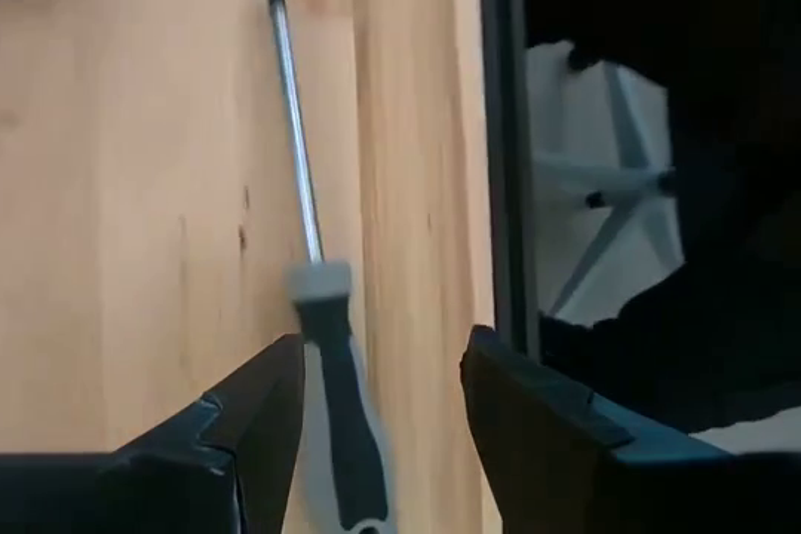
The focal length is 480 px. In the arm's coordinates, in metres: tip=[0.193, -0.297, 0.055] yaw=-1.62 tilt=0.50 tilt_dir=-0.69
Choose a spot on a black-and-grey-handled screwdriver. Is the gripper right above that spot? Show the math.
Black-and-grey-handled screwdriver: at (331, 341)
Where the gripper would land: (314, 334)
Error right in the image ≈ 0.006 m
Error up in the image ≈ -0.003 m
Image right, in the arm's axes = (cos(yaw), sin(yaw)) = (cos(-1.62), sin(-1.62)) = (-0.049, -0.999)
Image up, in the arm's axes = (-sin(yaw), cos(yaw)) = (0.999, -0.049)
Move = error right × image right + error up × image up = 0.006 × (-0.049, -0.999) + (-0.003) × (0.999, -0.049) = (-0.003, -0.006) m
New position = tip + move = (0.193, -0.297) + (-0.003, -0.006) = (0.190, -0.303) m
Distance to move = √((-0.003)² + (-0.006)²) = 0.007 m
Lined up (within 0.02 m)? 0.007 < 0.02, so yes
